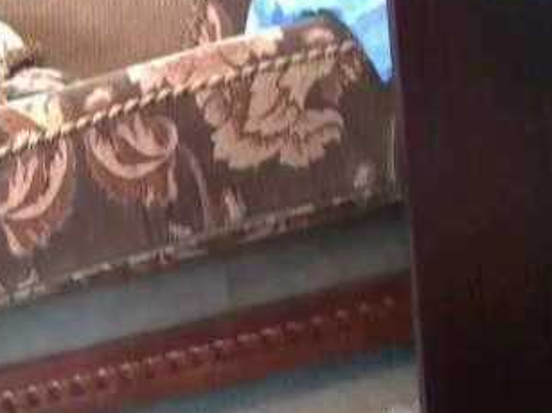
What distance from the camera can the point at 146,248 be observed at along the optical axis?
835mm

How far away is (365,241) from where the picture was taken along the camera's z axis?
0.962 metres

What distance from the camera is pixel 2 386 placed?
3.006 ft

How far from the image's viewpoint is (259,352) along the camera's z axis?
0.954 metres

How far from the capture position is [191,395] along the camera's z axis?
1.104 metres

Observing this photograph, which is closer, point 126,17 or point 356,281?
point 356,281

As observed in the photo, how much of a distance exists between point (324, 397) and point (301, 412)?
0.050 metres

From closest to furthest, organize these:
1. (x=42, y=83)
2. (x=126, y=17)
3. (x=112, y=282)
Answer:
(x=112, y=282) → (x=42, y=83) → (x=126, y=17)

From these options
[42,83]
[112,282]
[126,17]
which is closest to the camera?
[112,282]

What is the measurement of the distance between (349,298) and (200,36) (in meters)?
0.701

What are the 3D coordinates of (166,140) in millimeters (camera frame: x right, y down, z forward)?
(-159, -70, 833)

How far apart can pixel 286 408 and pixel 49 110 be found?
54.4cm

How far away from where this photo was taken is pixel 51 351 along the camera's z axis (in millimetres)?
928

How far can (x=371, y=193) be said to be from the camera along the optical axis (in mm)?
863

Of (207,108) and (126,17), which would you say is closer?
(207,108)

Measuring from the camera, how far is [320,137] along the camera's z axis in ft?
2.795

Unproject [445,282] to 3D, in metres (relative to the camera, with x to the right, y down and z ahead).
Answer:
(0.150, 0.052, 0.541)

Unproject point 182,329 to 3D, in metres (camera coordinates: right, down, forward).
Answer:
(-0.156, 0.153, 0.948)

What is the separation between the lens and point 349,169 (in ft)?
2.805

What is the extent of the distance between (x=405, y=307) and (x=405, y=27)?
507 millimetres

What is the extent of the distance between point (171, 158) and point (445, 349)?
44.4cm

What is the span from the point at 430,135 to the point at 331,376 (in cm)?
61.6

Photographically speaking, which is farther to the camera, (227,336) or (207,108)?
(227,336)
